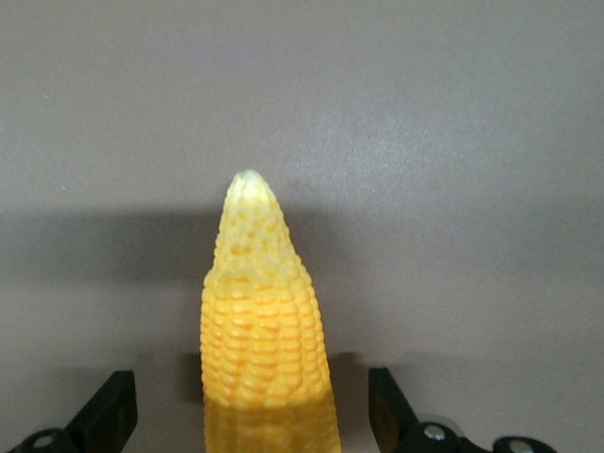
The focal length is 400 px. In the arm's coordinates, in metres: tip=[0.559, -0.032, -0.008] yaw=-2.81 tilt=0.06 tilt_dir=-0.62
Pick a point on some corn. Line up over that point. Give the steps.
Corn: at (264, 341)
Spot straight below the gripper: (253, 375)
Error right in the image: about 0.008 m
Error up in the image: about 0.028 m
Image right, in the arm's axes = (cos(yaw), sin(yaw)) = (cos(-2.81), sin(-2.81)) = (-0.946, -0.326)
Image up, in the arm's axes = (-sin(yaw), cos(yaw)) = (0.326, -0.946)
Move = error right * image right + error up * image up = 0.008 * (-0.946, -0.326) + 0.028 * (0.326, -0.946) = (0.002, -0.029) m
Goal = tip + move = (0.559, -0.032) + (0.002, -0.029) = (0.561, -0.061) m
Length of the move = sqrt(0.002^2 + (-0.029)^2) = 0.029 m
Lined up already (within 0.02 m)? 0.029 >= 0.02, so no
